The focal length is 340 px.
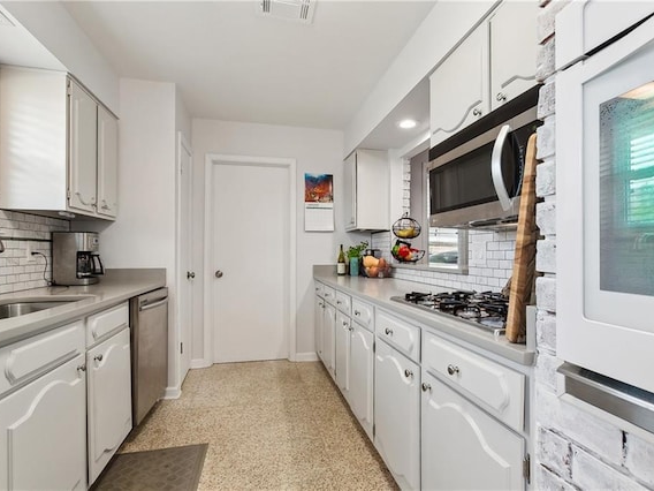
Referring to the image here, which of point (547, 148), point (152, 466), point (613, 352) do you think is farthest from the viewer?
point (152, 466)

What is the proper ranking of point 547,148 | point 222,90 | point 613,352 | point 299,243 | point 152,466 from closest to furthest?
point 613,352, point 547,148, point 152,466, point 222,90, point 299,243

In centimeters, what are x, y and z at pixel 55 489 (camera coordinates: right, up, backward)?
(-101, -91, -130)

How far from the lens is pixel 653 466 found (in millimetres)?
509

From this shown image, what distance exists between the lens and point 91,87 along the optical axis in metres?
2.24

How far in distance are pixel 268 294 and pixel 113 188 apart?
69.0 inches

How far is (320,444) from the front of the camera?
2038 mm

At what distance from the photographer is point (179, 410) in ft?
8.20

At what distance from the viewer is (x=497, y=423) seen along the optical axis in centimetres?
96

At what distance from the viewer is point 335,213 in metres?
3.69

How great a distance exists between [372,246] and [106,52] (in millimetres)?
2727

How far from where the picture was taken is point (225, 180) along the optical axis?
3580mm

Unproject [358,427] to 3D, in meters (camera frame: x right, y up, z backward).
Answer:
(0.21, -1.17, -2.23)

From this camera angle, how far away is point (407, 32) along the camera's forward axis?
2029mm

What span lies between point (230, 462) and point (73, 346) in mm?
1022

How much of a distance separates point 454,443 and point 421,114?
202 centimetres

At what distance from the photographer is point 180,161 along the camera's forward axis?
282 cm

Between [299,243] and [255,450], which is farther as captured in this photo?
[299,243]

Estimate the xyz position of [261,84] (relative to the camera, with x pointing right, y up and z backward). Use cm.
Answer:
(-51, 127, -272)

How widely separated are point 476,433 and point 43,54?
2.60 metres

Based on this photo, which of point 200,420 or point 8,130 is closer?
point 8,130

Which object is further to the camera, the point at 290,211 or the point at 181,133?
the point at 290,211

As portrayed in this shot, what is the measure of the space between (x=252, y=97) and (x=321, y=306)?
1950 mm
